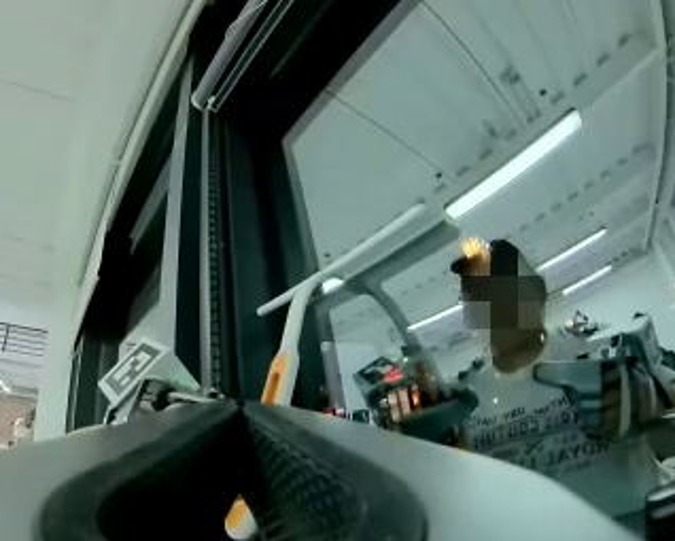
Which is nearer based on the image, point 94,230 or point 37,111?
point 37,111

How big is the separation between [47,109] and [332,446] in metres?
2.147

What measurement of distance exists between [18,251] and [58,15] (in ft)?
7.848

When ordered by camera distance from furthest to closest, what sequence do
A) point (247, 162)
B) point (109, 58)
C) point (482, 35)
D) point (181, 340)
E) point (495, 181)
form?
point (495, 181)
point (482, 35)
point (109, 58)
point (247, 162)
point (181, 340)

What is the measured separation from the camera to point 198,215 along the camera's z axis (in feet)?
1.595

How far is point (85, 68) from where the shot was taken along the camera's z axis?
43.10 inches

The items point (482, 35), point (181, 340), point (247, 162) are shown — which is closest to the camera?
point (181, 340)

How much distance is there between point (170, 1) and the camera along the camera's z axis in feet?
2.675

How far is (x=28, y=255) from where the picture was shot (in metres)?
2.131

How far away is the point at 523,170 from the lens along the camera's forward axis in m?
2.178

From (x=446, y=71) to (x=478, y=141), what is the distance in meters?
0.739

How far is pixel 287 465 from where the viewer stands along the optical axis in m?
0.085

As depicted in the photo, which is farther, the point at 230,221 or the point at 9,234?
the point at 9,234

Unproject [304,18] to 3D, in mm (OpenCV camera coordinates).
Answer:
(-30, -421, 449)

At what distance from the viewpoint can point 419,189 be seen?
2727 millimetres

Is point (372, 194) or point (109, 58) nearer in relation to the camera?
point (109, 58)

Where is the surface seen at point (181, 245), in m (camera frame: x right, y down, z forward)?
(-0.239, -0.038, 0.451)

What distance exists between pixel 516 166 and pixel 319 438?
248.1 centimetres

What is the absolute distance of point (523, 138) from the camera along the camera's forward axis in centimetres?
242.8

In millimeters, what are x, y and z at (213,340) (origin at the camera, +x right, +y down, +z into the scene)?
(-153, 92, 379)

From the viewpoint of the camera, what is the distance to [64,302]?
82.81 inches

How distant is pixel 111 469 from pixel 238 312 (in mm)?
368

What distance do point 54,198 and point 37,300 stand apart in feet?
7.074
